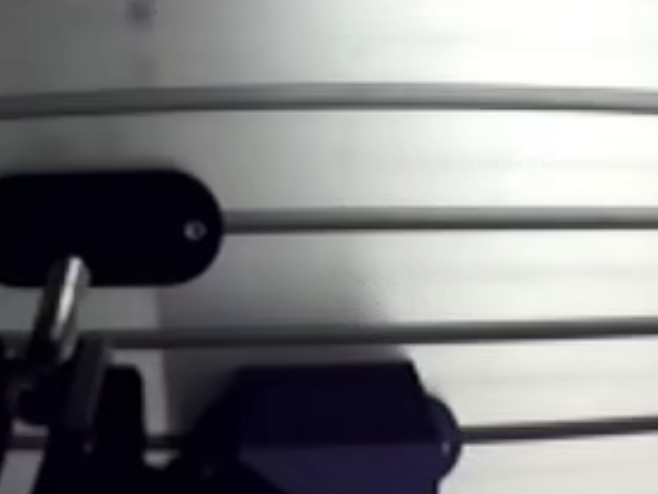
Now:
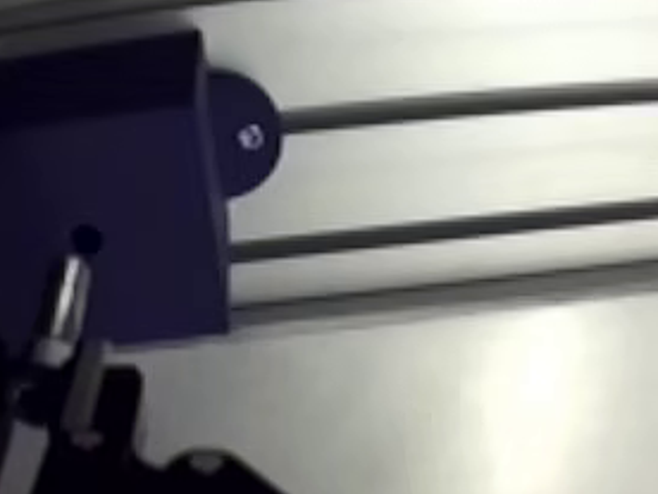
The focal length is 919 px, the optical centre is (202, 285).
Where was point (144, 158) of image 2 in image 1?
[392, 477]
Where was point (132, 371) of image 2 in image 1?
on the gripper
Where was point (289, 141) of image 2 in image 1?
[457, 450]
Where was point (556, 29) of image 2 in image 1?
out of view
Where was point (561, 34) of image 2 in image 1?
out of view
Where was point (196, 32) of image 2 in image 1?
[407, 365]
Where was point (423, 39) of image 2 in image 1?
[568, 379]
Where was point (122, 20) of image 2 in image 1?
[349, 348]
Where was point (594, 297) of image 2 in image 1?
out of view
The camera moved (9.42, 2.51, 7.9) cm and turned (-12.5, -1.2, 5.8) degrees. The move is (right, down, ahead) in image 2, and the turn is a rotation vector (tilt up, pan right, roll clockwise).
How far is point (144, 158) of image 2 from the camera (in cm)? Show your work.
In image 1: (392, 477)
Lens distortion: small
With the camera's turn undone = (392, 477) rotated by (12.5, 1.2, -5.8) degrees = (417, 254)
Parallax in x = 417 - 144 = 273 px
Pixels from centre = 417 - 202 = 215 px
Depth = (focal length * move right - pixels from centre * move ahead) / parallax = (919 * 9.42 - 215 * 7.9) / 273 = (8656.98 - 1698.5) / 273 = 6958.48 / 273 = 25.5 cm
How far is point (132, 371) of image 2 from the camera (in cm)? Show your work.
In image 1: it moves with the camera, so can't triangulate
Estimated depth ≈ 16.7 cm
